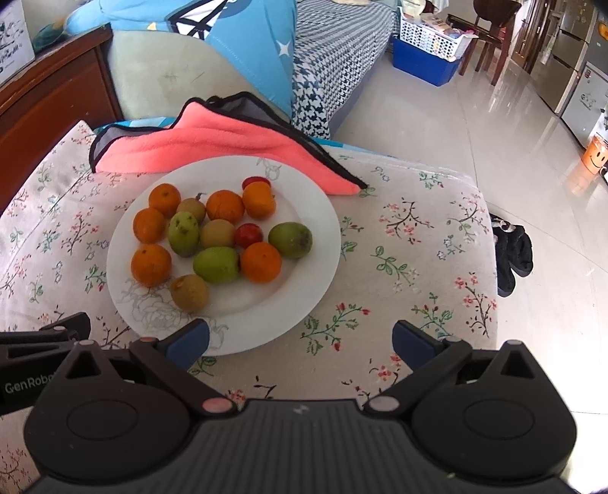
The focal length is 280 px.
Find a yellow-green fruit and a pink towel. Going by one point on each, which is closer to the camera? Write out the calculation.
Yellow-green fruit: at (218, 232), depth: about 21.5 cm
Pink towel: at (201, 132), depth: about 28.4 cm
Compare the depths: 21.5 < 28.4
Answer: yellow-green fruit
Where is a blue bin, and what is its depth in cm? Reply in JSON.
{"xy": [410, 59], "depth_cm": 125.5}
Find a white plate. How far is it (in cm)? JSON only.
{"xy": [246, 314], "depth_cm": 19.6}
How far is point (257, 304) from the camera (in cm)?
20.3
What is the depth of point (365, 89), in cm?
114.6
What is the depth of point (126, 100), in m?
0.372
